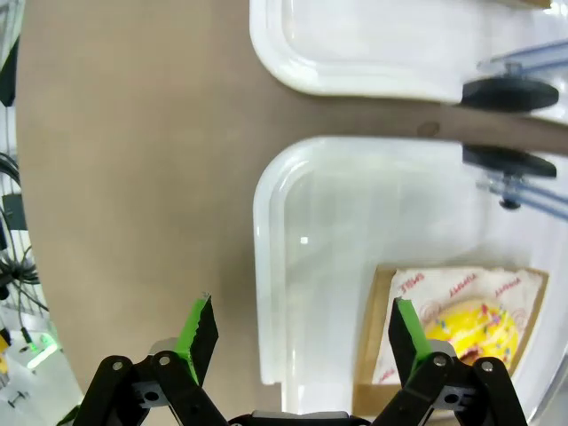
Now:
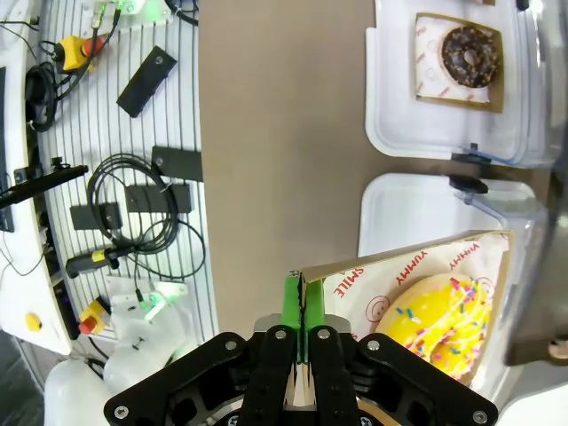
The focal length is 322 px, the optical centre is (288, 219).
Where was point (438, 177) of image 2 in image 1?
[439, 143]
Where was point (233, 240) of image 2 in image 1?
[65, 276]
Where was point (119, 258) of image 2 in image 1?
[8, 286]
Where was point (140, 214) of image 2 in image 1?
[20, 232]
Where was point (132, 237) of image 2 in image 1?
[16, 261]
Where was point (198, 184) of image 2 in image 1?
hidden
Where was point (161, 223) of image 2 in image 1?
hidden
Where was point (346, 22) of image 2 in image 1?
out of view
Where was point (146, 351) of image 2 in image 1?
[23, 410]
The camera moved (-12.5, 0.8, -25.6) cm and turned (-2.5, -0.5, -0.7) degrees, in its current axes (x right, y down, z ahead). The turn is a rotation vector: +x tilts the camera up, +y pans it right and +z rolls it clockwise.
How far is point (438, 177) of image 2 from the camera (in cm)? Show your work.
Match in image 1: (439, 143)
Lens distortion: too large to triangulate
Depth by eye ≈ 43.3 cm
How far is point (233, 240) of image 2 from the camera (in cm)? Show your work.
Match in image 1: (65, 276)
Lens distortion: too large to triangulate
Depth by eye ≈ 51.5 cm
